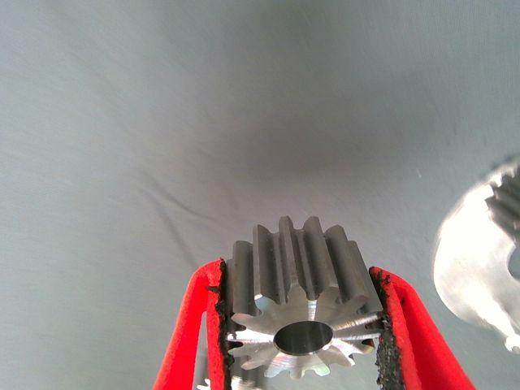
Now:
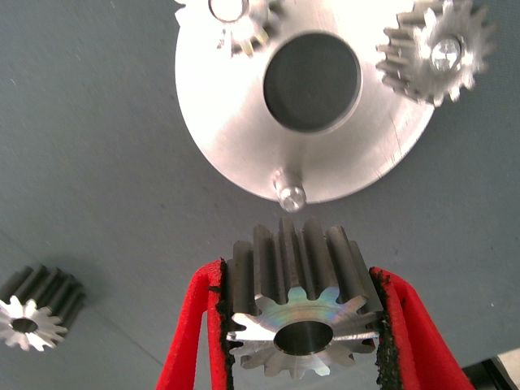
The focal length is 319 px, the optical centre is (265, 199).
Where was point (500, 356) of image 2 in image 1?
out of view
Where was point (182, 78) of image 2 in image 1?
[443, 232]
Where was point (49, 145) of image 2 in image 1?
hidden
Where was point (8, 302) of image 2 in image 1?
hidden
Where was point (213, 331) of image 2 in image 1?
on the gripper
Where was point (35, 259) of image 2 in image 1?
hidden
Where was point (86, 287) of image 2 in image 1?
hidden
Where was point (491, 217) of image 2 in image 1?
out of view
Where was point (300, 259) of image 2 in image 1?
on the gripper
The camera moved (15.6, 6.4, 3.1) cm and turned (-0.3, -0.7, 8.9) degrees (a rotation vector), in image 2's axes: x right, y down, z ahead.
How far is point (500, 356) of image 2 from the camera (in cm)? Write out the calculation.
In image 1: out of view, so can't triangulate
Depth ≈ 31.2 cm
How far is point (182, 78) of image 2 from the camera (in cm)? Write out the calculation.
In image 1: (443, 232)
Lens distortion: small
Without the rotation = (443, 232) rotated by (0.3, 0.7, -8.9) degrees = (451, 202)
Disparity in x = 451 - 182 = 269 px
Pixels from centre = 451 - 265 = 186 px
Depth = (focal length × move right - pixels from centre × move ahead) / disparity = (319 × 15.6 - 186 × 3.1) / 269 = (4976.4 - 576.6) / 269 = 4399.8 / 269 = 16.4 cm
